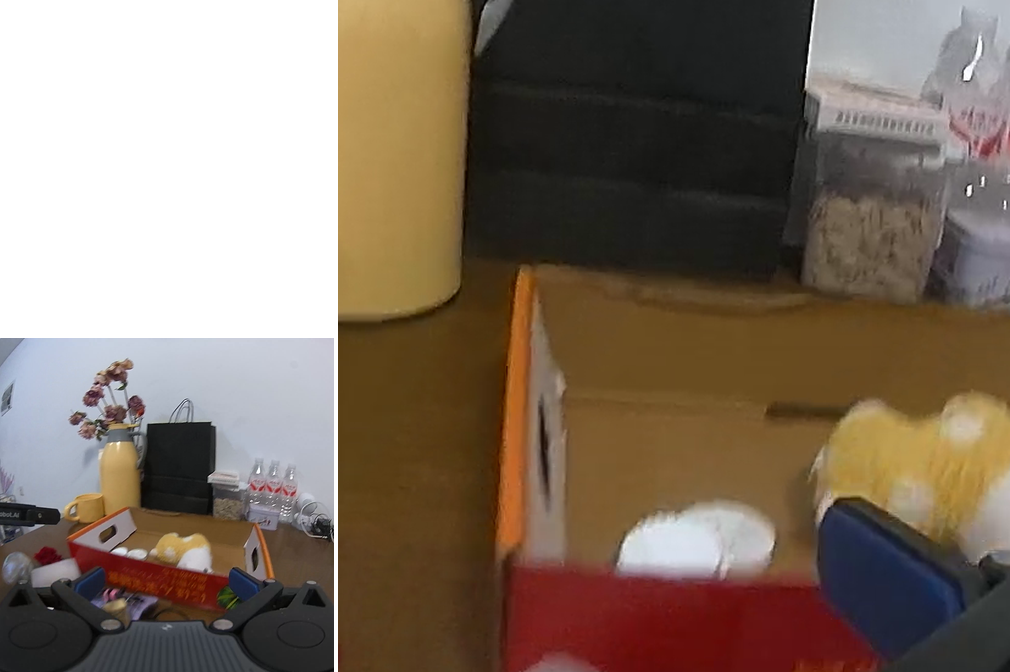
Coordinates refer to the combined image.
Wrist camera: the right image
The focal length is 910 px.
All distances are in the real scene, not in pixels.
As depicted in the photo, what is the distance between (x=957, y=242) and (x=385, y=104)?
1.431ft

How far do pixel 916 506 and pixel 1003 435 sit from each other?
0.050m

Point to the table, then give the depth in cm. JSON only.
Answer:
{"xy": [344, 396], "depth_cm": 43.9}

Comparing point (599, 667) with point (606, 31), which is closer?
point (599, 667)

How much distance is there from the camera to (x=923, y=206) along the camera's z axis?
65.1 cm

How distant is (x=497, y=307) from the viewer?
1.870 ft

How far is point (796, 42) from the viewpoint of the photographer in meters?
0.610

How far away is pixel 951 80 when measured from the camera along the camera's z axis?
2.376 ft

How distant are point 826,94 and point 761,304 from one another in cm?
22.5

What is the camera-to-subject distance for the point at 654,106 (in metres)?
0.627

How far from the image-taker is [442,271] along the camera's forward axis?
0.553 meters

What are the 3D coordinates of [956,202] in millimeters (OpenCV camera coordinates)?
(238, -107, 728)

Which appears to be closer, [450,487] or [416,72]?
[450,487]

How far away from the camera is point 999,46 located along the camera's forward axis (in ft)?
2.384

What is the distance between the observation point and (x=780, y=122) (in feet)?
2.070

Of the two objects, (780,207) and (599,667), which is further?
(780,207)

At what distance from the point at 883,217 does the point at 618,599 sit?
0.470 m

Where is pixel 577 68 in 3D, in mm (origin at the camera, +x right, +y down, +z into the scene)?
(-65, -188, 619)
